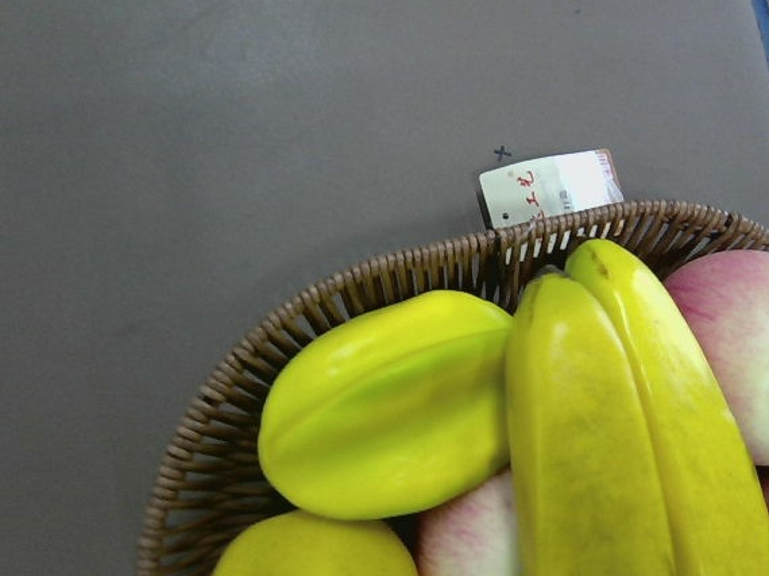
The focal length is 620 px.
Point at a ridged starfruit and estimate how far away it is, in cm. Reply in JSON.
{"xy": [385, 405], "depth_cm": 19.1}
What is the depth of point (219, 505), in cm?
22.1
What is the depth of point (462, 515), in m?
0.200
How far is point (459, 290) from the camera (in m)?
0.243
